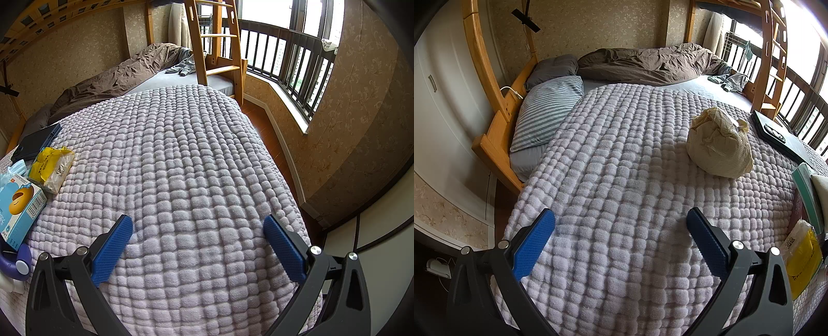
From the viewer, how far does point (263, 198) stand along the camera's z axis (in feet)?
0.37

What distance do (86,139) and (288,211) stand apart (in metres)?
0.23

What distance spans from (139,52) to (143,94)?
76.78 inches

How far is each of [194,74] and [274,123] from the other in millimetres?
877

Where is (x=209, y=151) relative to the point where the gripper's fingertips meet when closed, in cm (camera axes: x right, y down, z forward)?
(0.7, -5.6, 1.1)

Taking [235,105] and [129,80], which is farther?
[129,80]

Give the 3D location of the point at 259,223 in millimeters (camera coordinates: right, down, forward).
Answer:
(41, 35, 101)

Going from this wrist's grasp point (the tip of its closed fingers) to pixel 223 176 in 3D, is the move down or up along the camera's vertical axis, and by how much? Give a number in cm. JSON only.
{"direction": "up", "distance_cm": 3.4}

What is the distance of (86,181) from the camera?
123 millimetres

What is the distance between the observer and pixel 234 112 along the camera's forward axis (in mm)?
175

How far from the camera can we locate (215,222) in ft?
0.34

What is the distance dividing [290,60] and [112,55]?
2159 millimetres

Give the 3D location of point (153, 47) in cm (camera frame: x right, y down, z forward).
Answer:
(-57.0, -156.2, 143.3)

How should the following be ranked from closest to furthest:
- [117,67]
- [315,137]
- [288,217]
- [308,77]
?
[288,217], [315,137], [308,77], [117,67]

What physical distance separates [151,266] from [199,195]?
61 millimetres

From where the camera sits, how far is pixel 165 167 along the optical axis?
0.13 metres

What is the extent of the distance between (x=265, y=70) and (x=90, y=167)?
1946mm

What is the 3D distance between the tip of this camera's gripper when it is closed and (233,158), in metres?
0.06

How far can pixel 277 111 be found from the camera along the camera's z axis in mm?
1263

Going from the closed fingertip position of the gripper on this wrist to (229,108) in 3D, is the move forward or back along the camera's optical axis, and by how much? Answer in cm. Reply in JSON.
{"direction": "forward", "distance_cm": 5.1}

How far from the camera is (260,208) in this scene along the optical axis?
0.351 ft

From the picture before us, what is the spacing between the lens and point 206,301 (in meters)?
0.07

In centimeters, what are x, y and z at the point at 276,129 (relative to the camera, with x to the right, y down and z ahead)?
(71.9, -41.6, 132.4)

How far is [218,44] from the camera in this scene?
3.305 ft

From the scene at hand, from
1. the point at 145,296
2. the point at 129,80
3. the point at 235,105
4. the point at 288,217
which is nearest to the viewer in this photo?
the point at 145,296

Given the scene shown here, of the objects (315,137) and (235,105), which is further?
(315,137)

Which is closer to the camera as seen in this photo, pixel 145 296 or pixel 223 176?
pixel 145 296
